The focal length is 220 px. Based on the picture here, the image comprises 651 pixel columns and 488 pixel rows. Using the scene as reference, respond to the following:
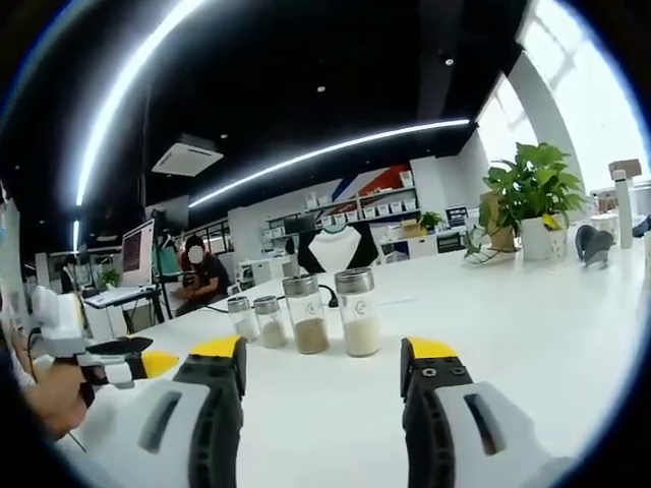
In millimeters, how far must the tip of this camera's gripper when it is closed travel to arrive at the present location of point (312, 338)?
209

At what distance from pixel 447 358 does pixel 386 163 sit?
5754mm

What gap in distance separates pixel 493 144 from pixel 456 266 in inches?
141.32

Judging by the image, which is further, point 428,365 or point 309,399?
point 309,399

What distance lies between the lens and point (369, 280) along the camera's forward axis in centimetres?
28.0

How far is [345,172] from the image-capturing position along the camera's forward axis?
17.993ft

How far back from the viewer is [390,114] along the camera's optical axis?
306.4 centimetres

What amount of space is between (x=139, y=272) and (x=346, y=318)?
0.801 m

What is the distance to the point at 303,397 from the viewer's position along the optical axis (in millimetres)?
203

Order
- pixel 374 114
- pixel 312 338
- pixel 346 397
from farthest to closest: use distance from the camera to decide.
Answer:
pixel 374 114, pixel 312 338, pixel 346 397

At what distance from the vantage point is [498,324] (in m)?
0.229

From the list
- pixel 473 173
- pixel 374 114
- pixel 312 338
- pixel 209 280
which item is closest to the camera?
pixel 312 338

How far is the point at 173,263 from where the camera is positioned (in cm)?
160.6

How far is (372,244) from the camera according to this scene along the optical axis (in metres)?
1.208

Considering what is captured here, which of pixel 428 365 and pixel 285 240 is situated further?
pixel 285 240

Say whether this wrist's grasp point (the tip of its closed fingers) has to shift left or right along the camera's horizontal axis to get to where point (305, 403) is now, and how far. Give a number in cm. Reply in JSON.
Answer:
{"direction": "left", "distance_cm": 3.0}

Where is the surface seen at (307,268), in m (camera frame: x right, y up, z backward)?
(-0.091, -0.155, -1.288)

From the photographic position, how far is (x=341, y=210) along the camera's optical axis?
540.2 centimetres

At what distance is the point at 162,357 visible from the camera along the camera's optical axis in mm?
162

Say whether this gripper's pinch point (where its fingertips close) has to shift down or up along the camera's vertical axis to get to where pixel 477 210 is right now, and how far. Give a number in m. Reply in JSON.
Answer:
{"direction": "up", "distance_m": 0.568}

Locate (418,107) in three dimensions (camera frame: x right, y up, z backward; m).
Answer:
(1.624, 2.309, -2.836)

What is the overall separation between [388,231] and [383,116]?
2014mm

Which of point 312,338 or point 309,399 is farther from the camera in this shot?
point 312,338

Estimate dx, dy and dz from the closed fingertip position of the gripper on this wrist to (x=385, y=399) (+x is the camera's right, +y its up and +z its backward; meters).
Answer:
(0.054, -0.108, -0.047)

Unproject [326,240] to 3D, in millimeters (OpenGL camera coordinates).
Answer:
(20, 18, -1325)

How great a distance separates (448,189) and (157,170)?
19.630ft

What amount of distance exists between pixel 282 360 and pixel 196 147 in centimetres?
319.6
